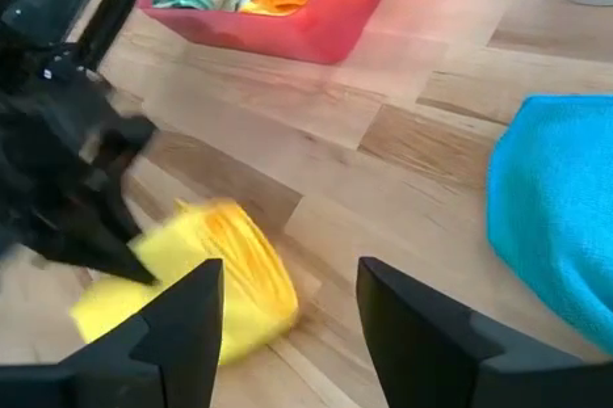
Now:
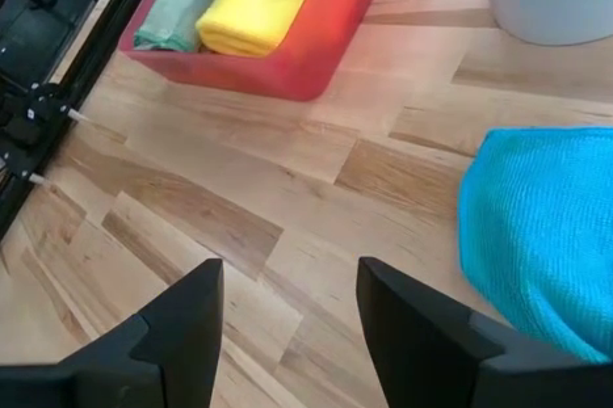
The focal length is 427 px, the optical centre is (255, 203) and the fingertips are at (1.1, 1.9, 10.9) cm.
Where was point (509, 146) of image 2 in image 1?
[548, 114]
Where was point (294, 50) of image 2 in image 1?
[319, 10]
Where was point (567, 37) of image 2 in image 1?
out of view
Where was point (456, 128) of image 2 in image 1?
[490, 94]
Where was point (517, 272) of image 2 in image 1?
[549, 244]
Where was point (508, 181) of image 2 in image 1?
[544, 151]
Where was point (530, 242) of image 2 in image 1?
[565, 214]
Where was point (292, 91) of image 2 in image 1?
[315, 53]
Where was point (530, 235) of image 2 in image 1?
[566, 207]
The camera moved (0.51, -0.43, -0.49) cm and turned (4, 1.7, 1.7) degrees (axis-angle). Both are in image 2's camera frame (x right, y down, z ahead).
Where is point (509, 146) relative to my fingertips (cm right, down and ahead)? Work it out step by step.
Match in image 1: (548, 114)
Lens distortion: small
Without the rotation = (548, 114) rotated by (-4, -1.7, -1.7) degrees = (524, 138)
Disparity in x = 524 - 509 = 15 px
Pixels from centre = 524 - 255 = 269 px
Depth = (focal length * move right - pixels from centre * move ahead) / disparity = (427 * 0.51 - 269 * (-0.49)) / 15 = (217.77 - (-131.81)) / 15 = 349.58 / 15 = 23.3 cm
Right of the camera ~ 14.0 cm
Down from the camera ~ -3.2 cm
From the fingertips = (right, down, depth) - fingertips = (14.0, -3.2, 23.3) - (1.1, 1.9, 10.9) = (12.9, -5.1, 12.4) cm
If I closed now, would that point be between the fingertips? no
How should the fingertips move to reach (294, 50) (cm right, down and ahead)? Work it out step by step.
Match in image 1: (319, 10)
Lens distortion: small
Without the rotation = (319, 10) rotated by (-4, -1.7, -1.7) degrees = (299, 44)
Disparity in y = 44 - 50 = -6 px, too small to triangulate
Depth ~ 30.2 cm
Right of the camera = (x - centre x) * depth / focal length = (294 - 255) * 30.2 / 427 = 2.8 cm
Down from the camera = (y - centre y) * depth / focal length = (50 - 203) * 30.2 / 427 = -10.8 cm
From the fingertips = (right, down, depth) - fingertips = (2.8, -10.8, 30.2) - (1.1, 1.9, 10.9) = (1.7, -12.7, 19.3) cm
If I closed now, would that point be between the fingertips? no
